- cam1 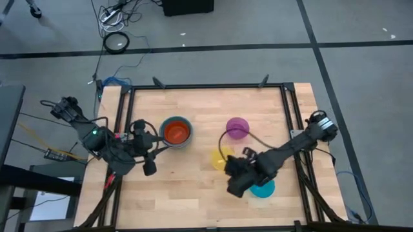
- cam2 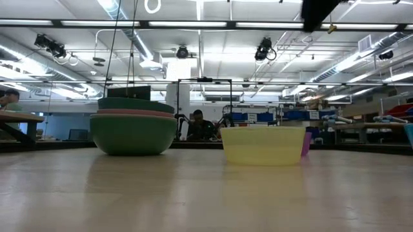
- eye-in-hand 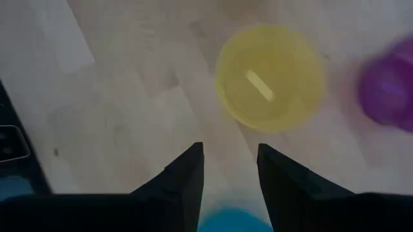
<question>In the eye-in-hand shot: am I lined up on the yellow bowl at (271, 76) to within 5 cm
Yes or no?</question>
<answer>No.</answer>
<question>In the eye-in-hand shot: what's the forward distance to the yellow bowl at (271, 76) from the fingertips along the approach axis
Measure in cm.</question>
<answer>17.4 cm.</answer>
